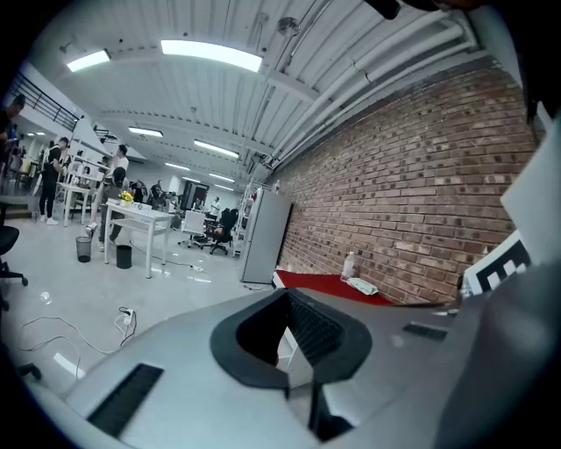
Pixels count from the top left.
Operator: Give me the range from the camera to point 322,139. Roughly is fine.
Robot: around 1.8 meters
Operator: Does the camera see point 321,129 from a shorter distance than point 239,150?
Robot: yes
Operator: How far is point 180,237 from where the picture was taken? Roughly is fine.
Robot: around 3.2 meters
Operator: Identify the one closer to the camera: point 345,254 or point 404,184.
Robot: point 404,184
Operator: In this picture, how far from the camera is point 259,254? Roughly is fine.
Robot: around 2.0 meters
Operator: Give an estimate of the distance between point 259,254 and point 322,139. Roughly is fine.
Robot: around 2.0 meters
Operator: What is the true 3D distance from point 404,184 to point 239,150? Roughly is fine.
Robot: around 3.7 meters
